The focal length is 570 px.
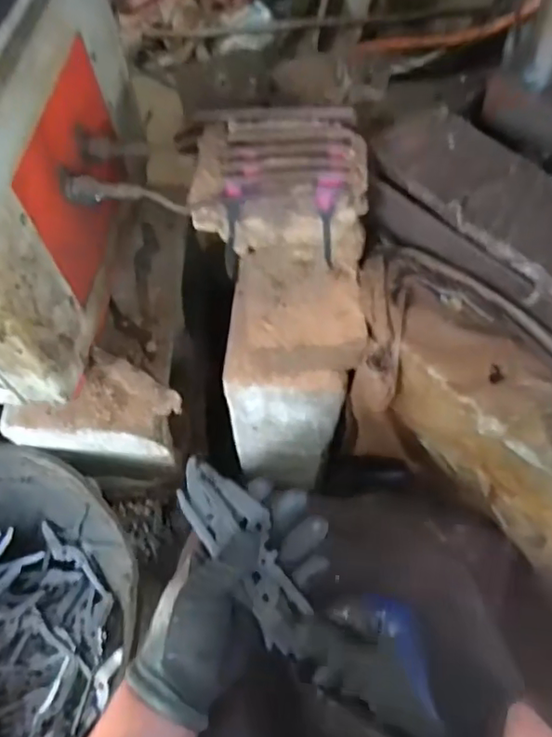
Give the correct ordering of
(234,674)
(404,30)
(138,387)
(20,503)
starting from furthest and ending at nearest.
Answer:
(404,30) > (20,503) > (138,387) > (234,674)

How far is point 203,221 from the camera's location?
543 mm

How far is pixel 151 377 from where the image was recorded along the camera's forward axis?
2.093ft

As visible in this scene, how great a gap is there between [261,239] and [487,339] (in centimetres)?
23.2

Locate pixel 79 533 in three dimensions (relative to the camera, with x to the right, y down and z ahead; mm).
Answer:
(-267, 224, 770)

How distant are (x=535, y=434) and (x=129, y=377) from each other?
1.340 feet

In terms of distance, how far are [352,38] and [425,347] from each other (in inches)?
54.06

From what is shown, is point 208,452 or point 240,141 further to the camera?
point 208,452

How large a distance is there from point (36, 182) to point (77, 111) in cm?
10.4

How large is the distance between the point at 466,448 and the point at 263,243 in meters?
0.28

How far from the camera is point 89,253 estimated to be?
1.991ft

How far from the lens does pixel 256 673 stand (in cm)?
42.7

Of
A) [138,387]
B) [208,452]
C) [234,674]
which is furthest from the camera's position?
[208,452]

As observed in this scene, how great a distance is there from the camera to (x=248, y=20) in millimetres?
1556

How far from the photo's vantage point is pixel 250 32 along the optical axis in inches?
59.36

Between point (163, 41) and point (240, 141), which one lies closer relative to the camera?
point (240, 141)

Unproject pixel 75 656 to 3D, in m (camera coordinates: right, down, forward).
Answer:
(-0.248, 0.357, 0.704)

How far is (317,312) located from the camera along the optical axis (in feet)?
1.77

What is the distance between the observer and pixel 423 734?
35.8 cm

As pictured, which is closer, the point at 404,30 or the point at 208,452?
the point at 208,452

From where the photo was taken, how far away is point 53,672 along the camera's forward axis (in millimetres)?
714

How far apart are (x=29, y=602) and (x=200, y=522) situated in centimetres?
44.3

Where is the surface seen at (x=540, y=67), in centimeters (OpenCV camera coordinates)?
(27.2, -30.9, 58.4)
